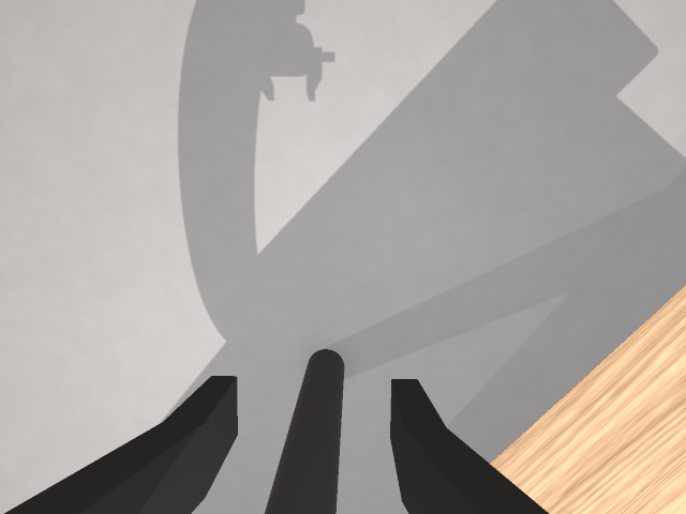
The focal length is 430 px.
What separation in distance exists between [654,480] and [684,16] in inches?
44.42

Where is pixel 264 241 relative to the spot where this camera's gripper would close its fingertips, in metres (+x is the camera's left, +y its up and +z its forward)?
(0.176, 0.082, 0.881)

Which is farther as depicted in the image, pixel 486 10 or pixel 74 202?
pixel 74 202

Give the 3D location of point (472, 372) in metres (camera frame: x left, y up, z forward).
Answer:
(-0.311, -0.278, 1.037)

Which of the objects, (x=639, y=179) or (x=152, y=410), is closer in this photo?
(x=639, y=179)

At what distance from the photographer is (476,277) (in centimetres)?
100.9

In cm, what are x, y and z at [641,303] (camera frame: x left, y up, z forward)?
(-69.8, -10.9, 100.6)

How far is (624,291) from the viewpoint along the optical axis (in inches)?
39.53

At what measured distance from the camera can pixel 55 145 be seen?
0.996 m

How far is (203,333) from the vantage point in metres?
1.042

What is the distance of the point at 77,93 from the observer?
3.217 feet

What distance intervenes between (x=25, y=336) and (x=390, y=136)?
1.006m

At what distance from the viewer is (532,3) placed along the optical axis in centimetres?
93.3

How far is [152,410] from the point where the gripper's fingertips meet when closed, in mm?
1101

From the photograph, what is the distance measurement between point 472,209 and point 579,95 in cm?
33.8

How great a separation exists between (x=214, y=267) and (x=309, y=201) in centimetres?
27.3

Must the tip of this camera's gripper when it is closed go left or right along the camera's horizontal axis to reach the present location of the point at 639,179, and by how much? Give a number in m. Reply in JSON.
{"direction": "right", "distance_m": 0.679}

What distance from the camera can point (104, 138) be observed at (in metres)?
0.991

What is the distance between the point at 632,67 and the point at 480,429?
89.8 cm

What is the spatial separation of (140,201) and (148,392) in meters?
0.468

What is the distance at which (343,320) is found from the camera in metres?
1.029

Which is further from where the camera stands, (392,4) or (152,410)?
(152,410)

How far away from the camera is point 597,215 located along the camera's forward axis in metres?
0.985

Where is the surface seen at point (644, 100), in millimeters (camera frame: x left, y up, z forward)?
(-667, 347, 951)

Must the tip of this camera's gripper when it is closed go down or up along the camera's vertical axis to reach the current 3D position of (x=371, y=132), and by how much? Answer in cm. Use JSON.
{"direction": "up", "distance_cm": 32.8}
